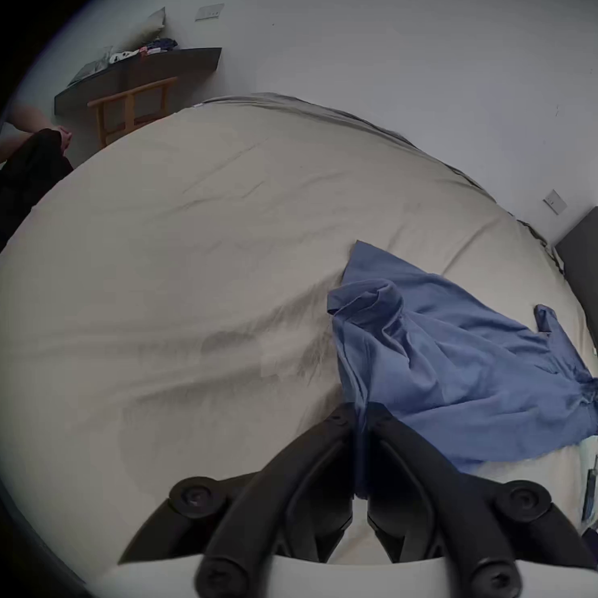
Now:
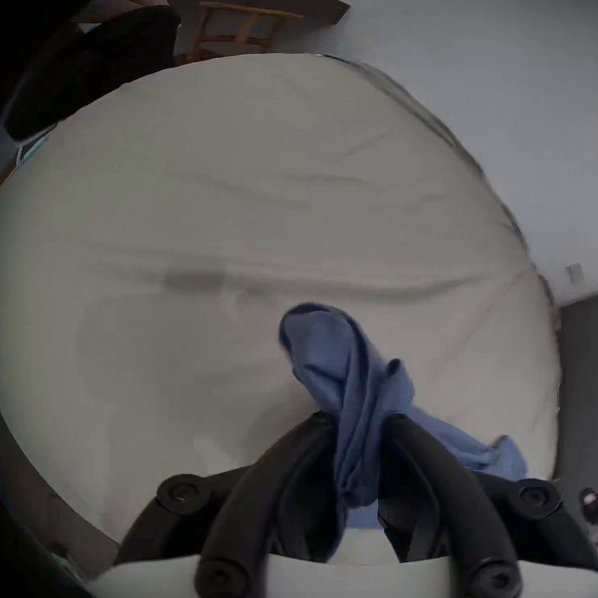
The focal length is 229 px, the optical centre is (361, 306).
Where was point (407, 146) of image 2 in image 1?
[291, 144]
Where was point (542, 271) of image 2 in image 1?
[520, 216]
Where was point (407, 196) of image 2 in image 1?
[284, 189]
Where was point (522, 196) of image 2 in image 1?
[462, 147]
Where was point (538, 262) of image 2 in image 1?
[511, 207]
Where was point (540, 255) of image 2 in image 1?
[510, 199]
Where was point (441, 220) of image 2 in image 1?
[343, 196]
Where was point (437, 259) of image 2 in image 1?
[336, 240]
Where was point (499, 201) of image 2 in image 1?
[440, 163]
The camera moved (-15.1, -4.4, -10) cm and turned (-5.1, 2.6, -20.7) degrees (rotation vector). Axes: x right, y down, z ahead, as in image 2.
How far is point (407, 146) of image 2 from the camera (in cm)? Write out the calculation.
Match in image 1: (291, 144)
Lens distortion: too large to triangulate
Depth ≈ 50.5 cm
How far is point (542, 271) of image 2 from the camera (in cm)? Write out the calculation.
Match in image 1: (520, 216)
Lens distortion: too large to triangulate
Depth ≈ 118.0 cm
